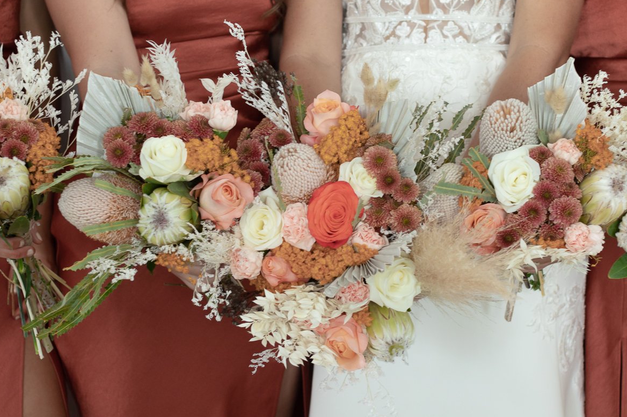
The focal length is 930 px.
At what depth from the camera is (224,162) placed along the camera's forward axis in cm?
191

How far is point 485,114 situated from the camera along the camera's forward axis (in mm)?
1903

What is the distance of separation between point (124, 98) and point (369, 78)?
55cm

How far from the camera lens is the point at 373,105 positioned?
1856mm

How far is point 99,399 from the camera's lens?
2.50 meters

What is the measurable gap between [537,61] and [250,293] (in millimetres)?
933

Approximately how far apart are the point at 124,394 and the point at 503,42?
4.48ft

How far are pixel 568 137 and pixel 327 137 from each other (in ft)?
1.63

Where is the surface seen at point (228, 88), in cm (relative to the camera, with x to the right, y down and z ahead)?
(-24, -34, 267)

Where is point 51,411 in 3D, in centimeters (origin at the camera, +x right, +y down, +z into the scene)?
(-71, 55, 257)

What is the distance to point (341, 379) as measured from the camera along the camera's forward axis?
2.24 meters

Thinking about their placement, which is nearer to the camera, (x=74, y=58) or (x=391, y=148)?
(x=391, y=148)

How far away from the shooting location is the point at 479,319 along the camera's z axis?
2189mm

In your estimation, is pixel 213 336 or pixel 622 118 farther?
pixel 213 336

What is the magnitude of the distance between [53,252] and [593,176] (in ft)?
5.14

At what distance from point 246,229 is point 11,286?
939 mm

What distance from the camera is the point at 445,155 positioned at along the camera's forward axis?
1908mm

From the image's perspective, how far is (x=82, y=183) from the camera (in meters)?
1.97

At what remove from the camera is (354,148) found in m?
1.83

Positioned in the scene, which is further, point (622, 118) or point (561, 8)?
point (561, 8)

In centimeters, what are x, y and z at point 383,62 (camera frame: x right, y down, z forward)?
(18, -38, 242)
